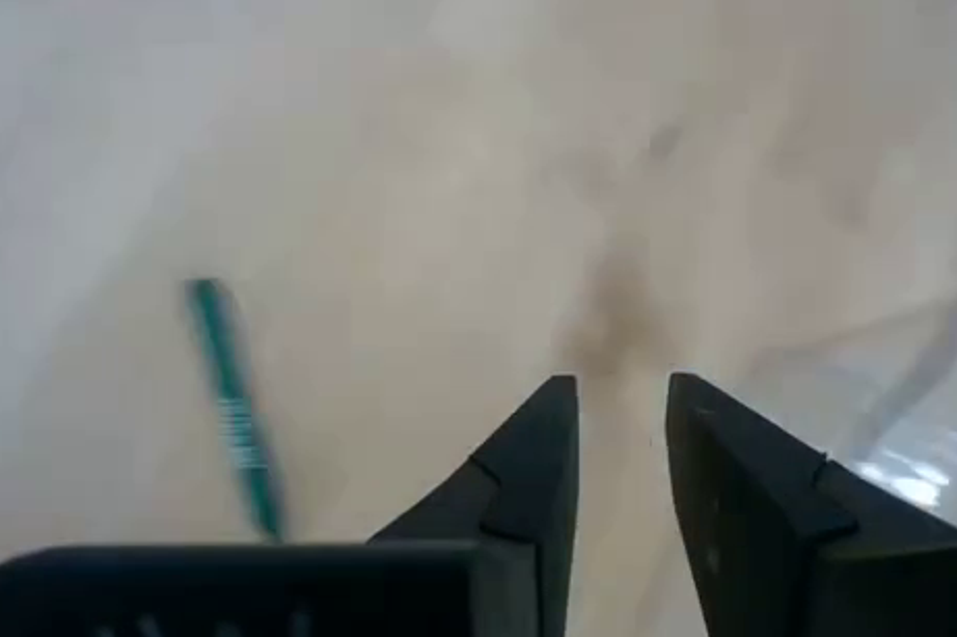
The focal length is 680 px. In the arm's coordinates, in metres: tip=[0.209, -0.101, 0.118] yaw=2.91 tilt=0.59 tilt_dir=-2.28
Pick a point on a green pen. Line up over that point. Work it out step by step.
Green pen: pixel (206, 295)
Going straight down, the gripper lands at: (478, 411)
Offset right in the image ≈ -0.089 m
Offset up in the image ≈ 0.037 m
Image right, in the arm's axes = (cos(yaw), sin(yaw)) = (cos(2.91), sin(2.91)) = (-0.973, 0.230)
Image up, in the arm's axes = (-sin(yaw), cos(yaw)) = (-0.230, -0.973)
Move = offset right × image right + offset up × image up = -0.089 × (-0.973, 0.230) + 0.037 × (-0.230, -0.973) = (0.078, -0.056) m
Target = tip + move = (0.209, -0.101) + (0.078, -0.056) = (0.287, -0.157) m
Length of the move = √(0.078² + (-0.056)²) = 0.096 m
Lined up to begin with (within 0.02 m)? 0.096 ≥ 0.02, so no
